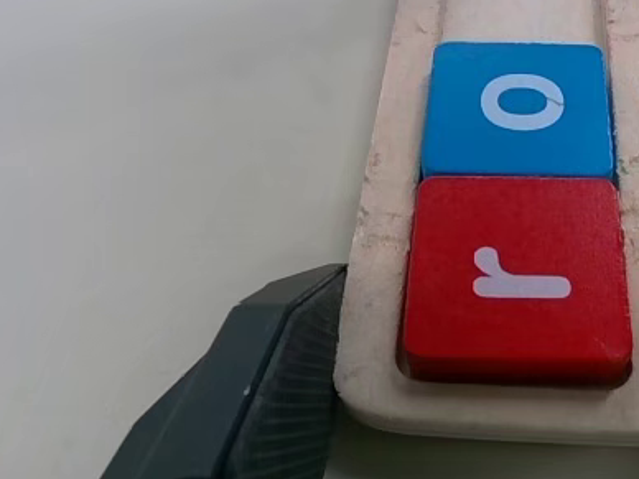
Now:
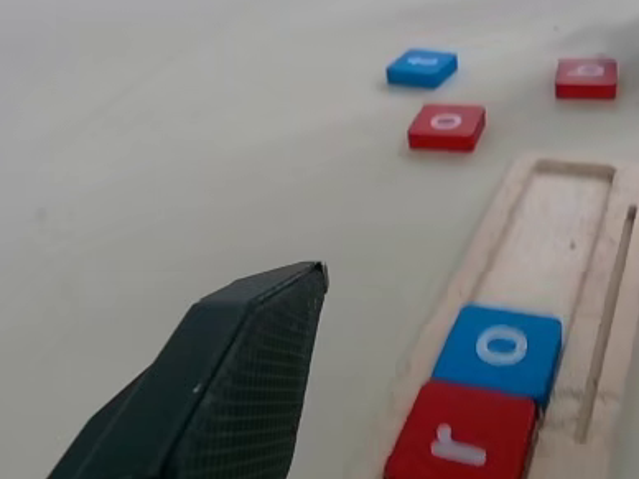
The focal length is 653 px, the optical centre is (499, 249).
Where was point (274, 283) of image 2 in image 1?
on the gripper
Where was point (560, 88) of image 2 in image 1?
out of view
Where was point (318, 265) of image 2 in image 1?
on the gripper
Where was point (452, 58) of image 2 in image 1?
out of view
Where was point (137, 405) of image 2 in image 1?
on the gripper
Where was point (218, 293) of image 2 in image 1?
on the gripper
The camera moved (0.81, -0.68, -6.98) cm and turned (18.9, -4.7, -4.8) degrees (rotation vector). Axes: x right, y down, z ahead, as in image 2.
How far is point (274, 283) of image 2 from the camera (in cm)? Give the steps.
In image 1: it moves with the camera, so can't triangulate
Estimated depth: about 8.5 cm
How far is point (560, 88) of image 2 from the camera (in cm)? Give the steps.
In image 1: out of view, so can't triangulate
Estimated depth: about 34.5 cm
